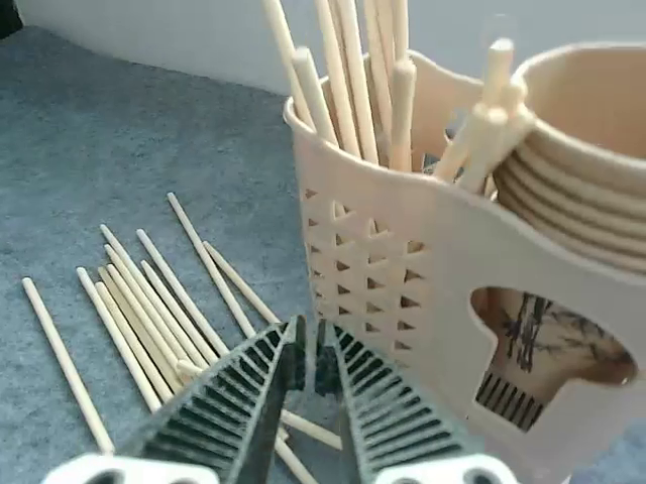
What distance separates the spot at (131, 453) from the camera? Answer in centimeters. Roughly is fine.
8 cm

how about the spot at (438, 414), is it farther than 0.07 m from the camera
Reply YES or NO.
YES

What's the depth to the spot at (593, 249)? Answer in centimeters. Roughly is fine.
11 cm

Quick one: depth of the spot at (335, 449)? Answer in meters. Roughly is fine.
0.23 m

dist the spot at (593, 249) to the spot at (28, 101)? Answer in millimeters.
562 mm

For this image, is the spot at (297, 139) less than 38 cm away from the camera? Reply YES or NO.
YES

